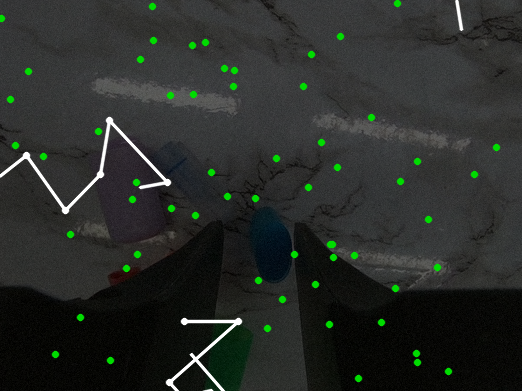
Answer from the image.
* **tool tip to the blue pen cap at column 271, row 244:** 1.1 cm
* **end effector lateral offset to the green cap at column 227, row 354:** left 1.5 cm
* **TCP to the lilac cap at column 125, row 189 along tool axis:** 0.8 cm
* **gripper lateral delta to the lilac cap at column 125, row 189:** left 5.4 cm
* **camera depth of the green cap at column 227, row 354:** 15.9 cm
